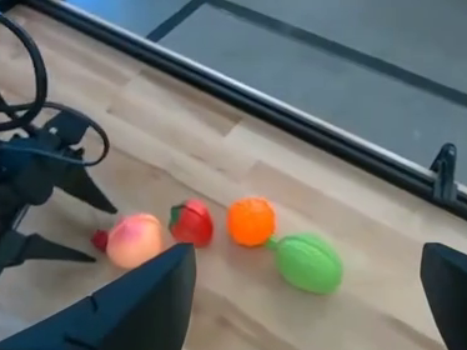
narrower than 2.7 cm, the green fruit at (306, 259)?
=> no
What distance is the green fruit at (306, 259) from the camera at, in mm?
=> From the viewpoint of this photo, the green fruit at (306, 259) is 387 mm away.
